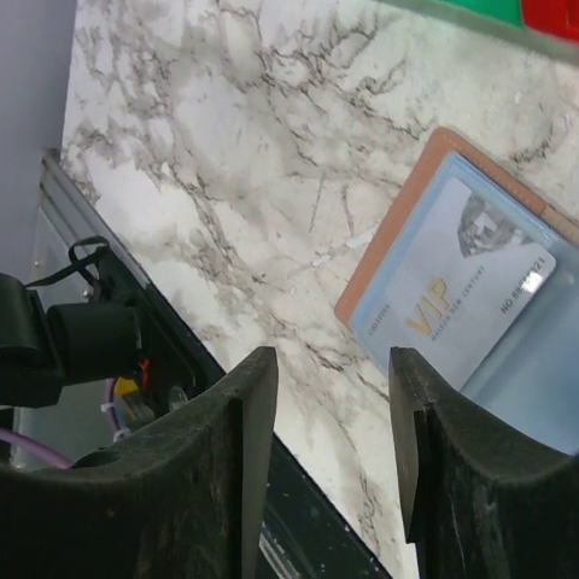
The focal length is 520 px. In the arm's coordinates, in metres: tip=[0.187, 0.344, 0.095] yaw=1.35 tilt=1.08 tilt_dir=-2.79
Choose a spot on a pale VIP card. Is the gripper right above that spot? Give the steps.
Pale VIP card: pixel (473, 270)
Spot straight below the gripper: (474, 334)
Gap right in the picture ≈ -0.001 m
Gap up in the picture ≈ 0.024 m
Picture right, in the arm's axes = (cos(yaw), sin(yaw)) = (cos(1.35), sin(1.35)) = (0.219, 0.976)
Picture up, in the arm's axes = (-sin(yaw), cos(yaw)) = (-0.976, 0.219)
Move = gap right × picture right + gap up × picture up = -0.001 × (0.219, 0.976) + 0.024 × (-0.976, 0.219) = (-0.024, 0.004) m
New position = tip + move = (0.187, 0.344) + (-0.024, 0.004) = (0.163, 0.348) m
Length of the move = √((-0.024)² + 0.004²) = 0.024 m
Lined up (within 0.02 m)? 0.024 ≥ 0.02, so no
